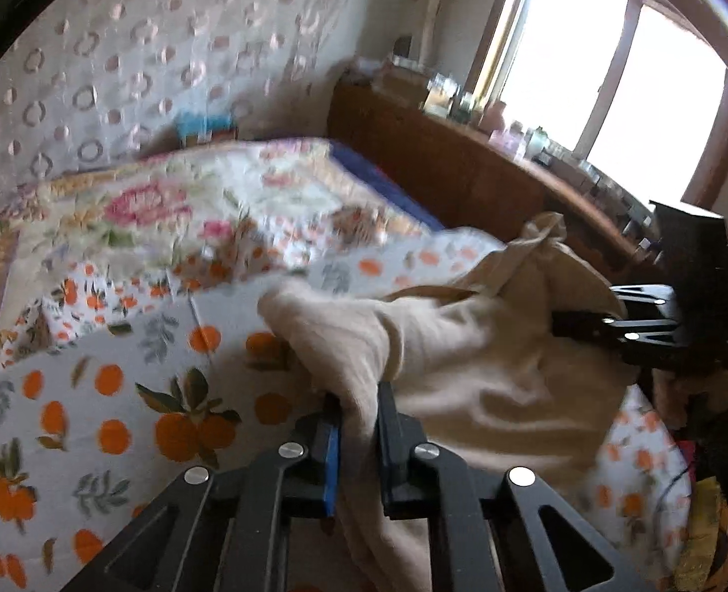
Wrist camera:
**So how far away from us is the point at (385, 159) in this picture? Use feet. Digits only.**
5

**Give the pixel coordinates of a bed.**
(117, 381)

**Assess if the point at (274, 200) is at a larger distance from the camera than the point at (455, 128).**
no

